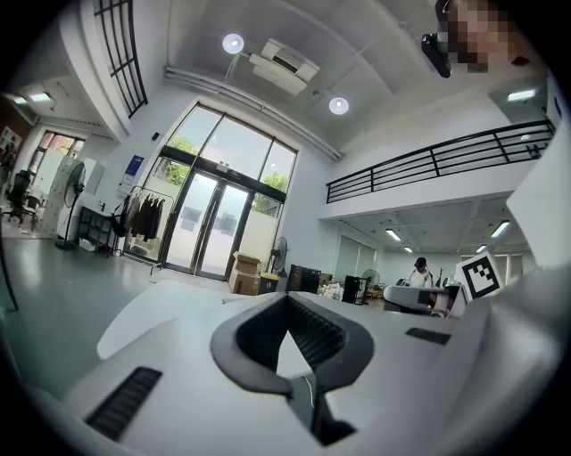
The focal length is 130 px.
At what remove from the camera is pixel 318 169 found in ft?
13.976

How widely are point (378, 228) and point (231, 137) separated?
5.473 metres

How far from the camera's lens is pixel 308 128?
3952 millimetres

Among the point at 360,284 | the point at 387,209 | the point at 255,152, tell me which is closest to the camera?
the point at 387,209

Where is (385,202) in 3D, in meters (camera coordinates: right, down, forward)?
(2.144, -0.540, 2.495)

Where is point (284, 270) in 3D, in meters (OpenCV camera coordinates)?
(-0.046, 1.078, 3.307)

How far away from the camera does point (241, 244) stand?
321.9 centimetres

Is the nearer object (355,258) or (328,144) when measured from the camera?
(328,144)

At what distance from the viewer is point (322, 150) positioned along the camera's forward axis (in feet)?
13.943

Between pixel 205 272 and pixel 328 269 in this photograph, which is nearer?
pixel 205 272

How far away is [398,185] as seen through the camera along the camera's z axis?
2336 millimetres

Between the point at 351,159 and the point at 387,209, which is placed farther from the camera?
the point at 351,159

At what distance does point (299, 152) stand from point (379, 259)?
6.200 meters

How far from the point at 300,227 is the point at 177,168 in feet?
11.457

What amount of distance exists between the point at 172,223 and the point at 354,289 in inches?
227.64

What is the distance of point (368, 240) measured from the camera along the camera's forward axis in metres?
5.523

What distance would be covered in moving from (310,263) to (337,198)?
2139 millimetres

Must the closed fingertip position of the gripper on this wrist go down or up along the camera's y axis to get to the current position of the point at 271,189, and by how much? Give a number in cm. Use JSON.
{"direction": "up", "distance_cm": 112.5}

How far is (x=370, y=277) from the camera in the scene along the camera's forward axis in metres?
4.765

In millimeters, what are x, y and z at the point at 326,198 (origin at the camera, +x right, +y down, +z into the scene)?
(1325, -979, 4311)

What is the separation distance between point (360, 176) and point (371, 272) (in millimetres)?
4061

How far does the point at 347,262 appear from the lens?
4.710 metres

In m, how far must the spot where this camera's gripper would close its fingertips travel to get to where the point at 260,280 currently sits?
2.672

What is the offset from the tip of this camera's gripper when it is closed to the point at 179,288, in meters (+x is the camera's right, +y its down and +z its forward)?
(-0.538, 0.250, 0.429)

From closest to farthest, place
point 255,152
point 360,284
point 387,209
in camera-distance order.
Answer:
point 387,209, point 255,152, point 360,284

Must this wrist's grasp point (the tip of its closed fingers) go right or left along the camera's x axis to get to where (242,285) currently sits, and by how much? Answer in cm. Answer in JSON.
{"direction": "left", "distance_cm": 83.4}

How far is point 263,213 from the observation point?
3.598 metres
